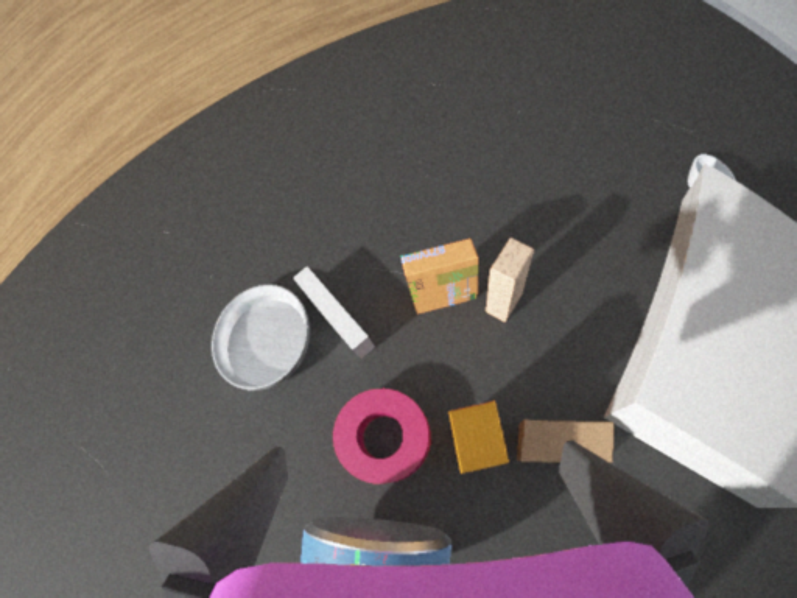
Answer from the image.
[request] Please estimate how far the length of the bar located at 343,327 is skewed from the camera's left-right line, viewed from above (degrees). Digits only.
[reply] 50
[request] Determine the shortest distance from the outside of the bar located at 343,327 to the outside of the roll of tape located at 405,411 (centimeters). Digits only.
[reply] 3.0
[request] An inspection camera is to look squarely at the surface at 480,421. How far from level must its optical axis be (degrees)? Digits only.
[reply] 90
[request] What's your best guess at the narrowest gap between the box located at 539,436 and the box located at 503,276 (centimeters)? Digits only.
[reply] 7.6
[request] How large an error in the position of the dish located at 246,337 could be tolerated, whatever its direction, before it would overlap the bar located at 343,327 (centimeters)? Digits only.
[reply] 0.8
